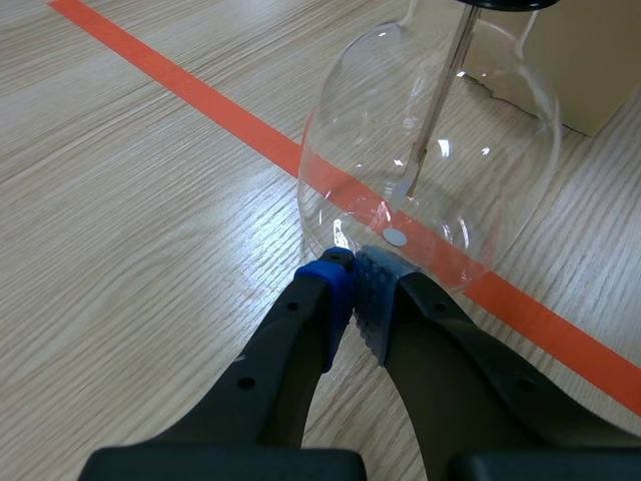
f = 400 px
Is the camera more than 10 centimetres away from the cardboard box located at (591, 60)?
yes
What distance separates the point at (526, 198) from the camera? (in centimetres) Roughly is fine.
about 21 centimetres
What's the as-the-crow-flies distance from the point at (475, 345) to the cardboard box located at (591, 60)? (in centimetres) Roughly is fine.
about 21 centimetres
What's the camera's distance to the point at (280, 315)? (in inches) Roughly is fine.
about 4 inches
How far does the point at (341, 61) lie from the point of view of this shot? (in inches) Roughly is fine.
about 11 inches
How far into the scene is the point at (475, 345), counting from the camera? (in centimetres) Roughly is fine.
about 9 centimetres
